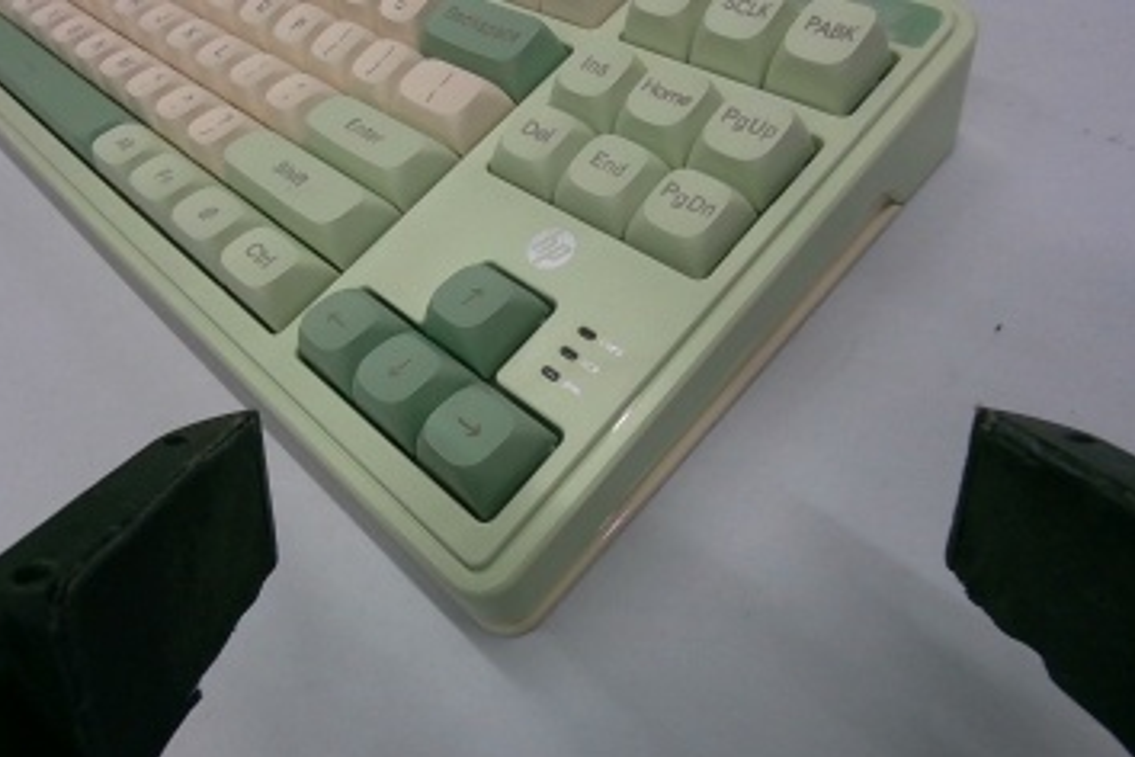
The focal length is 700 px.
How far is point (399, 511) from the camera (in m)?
0.118
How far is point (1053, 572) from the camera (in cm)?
7.2
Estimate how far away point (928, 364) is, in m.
0.135
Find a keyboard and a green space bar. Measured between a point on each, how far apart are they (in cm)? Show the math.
Keyboard: pixel (492, 216), depth ≈ 14.4 cm
Green space bar: pixel (75, 110), depth ≈ 19.8 cm
Difference across the image ≈ 13.1 cm
Depth difference = 19.8 - 14.4 = 5.4 cm
Straight-line distance = √(difference across the image² + depth difference²) = √(13.1² + 5.4²) = 14.2 cm
